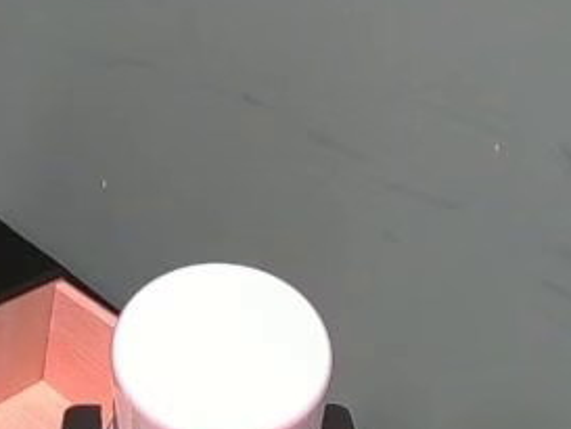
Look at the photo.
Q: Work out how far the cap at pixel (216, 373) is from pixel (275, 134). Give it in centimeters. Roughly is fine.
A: About 35 cm apart.
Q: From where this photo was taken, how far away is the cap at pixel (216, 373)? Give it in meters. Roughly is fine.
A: Close to 0.12 m.
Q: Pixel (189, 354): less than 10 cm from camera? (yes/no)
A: No.
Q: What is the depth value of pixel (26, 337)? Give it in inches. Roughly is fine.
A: I'd say 13 in.
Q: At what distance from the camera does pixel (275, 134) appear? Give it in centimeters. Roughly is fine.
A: Its depth is about 46 cm.
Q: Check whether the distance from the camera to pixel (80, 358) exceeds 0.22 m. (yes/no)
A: Yes.
